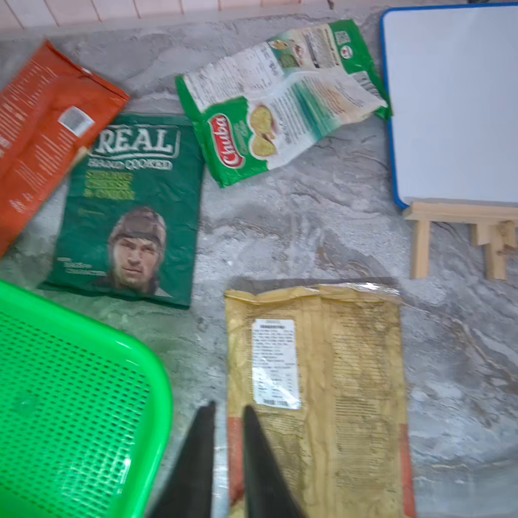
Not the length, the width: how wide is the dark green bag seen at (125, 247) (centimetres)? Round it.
about 19 cm
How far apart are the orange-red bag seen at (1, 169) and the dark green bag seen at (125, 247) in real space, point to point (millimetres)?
about 229 mm
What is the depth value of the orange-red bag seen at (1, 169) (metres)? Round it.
about 0.43 m
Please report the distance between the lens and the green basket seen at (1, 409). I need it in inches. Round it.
about 14 in
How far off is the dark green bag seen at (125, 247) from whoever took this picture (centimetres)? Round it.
about 38 cm
